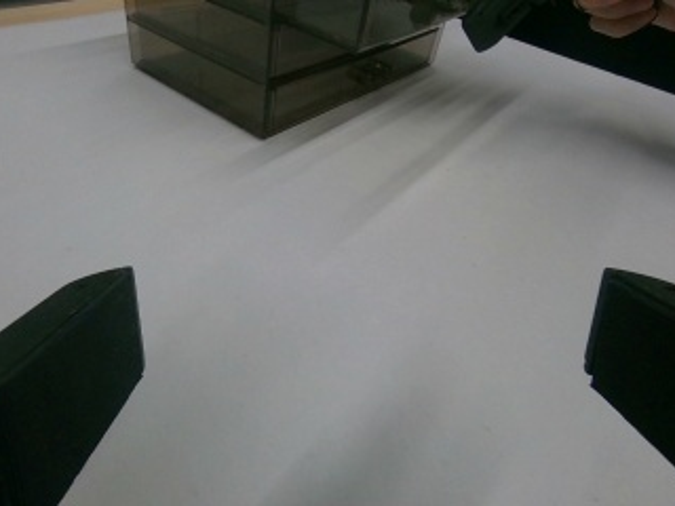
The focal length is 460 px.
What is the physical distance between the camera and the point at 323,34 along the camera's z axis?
0.901 ft

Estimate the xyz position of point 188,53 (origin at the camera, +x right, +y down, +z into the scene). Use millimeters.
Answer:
(-97, -129, 293)

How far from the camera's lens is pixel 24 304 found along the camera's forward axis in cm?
17.4

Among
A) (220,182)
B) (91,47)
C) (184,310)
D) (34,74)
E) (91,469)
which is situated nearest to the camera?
(91,469)

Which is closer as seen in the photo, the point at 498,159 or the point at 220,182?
the point at 220,182

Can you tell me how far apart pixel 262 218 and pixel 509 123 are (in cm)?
24.0

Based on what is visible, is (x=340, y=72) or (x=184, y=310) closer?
(x=184, y=310)

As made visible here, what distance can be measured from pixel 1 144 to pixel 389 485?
0.26 metres

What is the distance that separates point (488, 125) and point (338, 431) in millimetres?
286

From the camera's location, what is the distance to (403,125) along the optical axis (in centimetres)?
33.8

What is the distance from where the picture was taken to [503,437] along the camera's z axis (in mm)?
172

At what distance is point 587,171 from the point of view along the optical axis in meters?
0.34

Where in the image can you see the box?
(285, 53)

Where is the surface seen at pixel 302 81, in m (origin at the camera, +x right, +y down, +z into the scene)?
(-0.022, -0.109, 0.290)

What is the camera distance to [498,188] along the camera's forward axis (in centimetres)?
29.9

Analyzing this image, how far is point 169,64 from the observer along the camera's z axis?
30.7 cm

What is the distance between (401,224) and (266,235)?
75mm

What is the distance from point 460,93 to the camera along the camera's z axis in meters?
0.40
